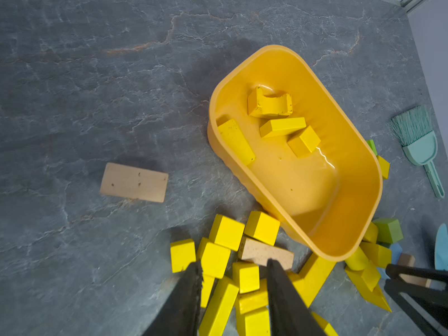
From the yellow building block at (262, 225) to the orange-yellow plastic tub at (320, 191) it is 0.130 metres.
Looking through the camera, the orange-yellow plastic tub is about 0.301 metres away.
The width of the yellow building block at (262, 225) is 0.039 metres.
